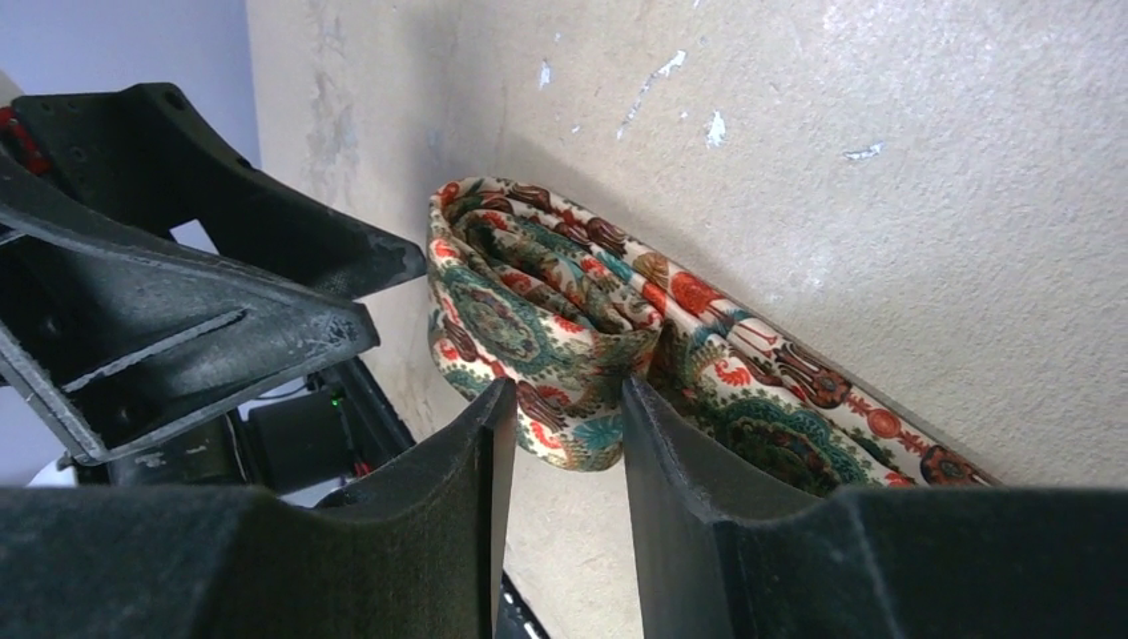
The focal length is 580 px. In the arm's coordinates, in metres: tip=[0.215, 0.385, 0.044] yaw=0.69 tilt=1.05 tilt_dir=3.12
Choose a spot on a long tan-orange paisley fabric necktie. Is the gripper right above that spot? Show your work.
Long tan-orange paisley fabric necktie: at (532, 306)
Going straight down, the gripper lands at: (568, 388)
Offset right in the picture ≈ -0.009 m
Offset up in the picture ≈ 0.020 m
Picture right, in the arm's axes = (cos(yaw), sin(yaw)) = (cos(0.69), sin(0.69)) = (0.771, 0.637)
Picture up, in the arm's axes = (-sin(yaw), cos(yaw)) = (-0.637, 0.771)
Move = offset right × picture right + offset up × picture up = -0.009 × (0.771, 0.637) + 0.020 × (-0.637, 0.771) = (-0.020, 0.010) m
New position = tip + move = (0.215, 0.385) + (-0.020, 0.010) = (0.195, 0.395) m
Distance to move = √((-0.020)² + 0.010²) = 0.022 m
Lined up (within 0.02 m)? 0.022 ≥ 0.02, so no
